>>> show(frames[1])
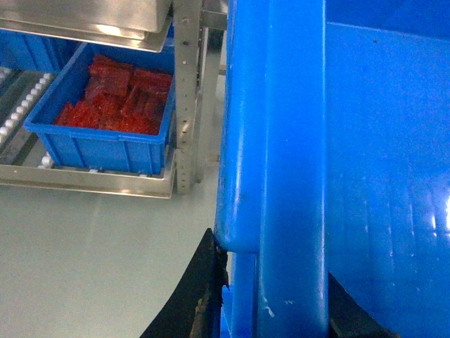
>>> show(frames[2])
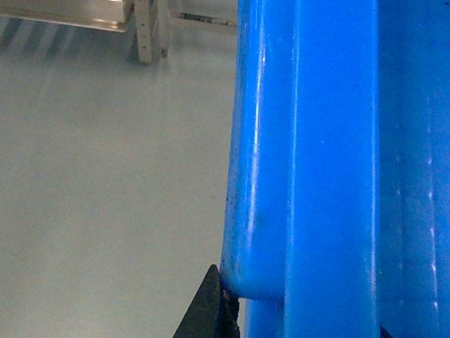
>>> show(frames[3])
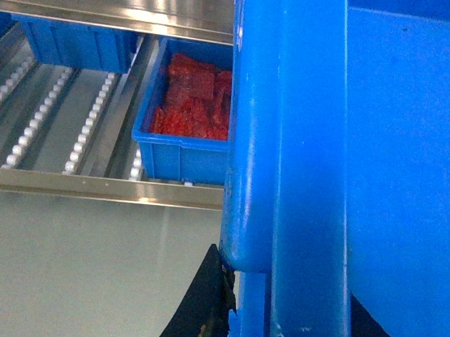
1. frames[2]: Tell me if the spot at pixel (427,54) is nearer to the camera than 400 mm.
yep
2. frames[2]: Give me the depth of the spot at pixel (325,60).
69 mm, roughly.
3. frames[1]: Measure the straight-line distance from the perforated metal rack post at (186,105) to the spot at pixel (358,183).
Approximately 577 mm.
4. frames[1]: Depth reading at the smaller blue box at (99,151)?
Roughly 776 mm from the viewpoint.
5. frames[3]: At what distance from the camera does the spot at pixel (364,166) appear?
235 mm or so.
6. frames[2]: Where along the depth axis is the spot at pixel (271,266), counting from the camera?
67 mm, roughly.
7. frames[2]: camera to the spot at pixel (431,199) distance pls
Its depth is about 233 mm.
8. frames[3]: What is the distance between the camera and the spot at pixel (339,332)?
About 59 mm from the camera.
